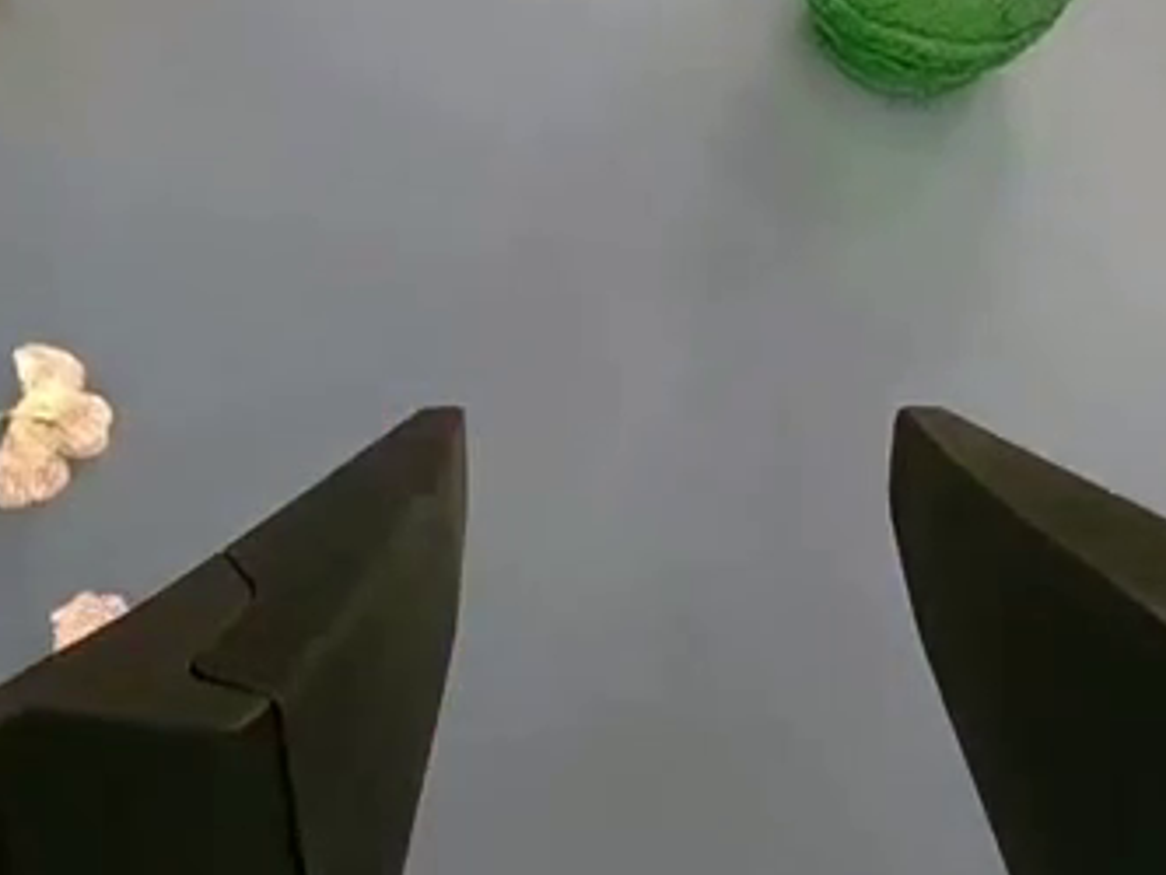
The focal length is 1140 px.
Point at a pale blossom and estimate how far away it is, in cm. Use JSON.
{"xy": [64, 418], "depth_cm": 25.3}
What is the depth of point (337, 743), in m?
0.068
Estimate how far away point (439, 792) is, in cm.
22.7
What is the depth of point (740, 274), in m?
0.281
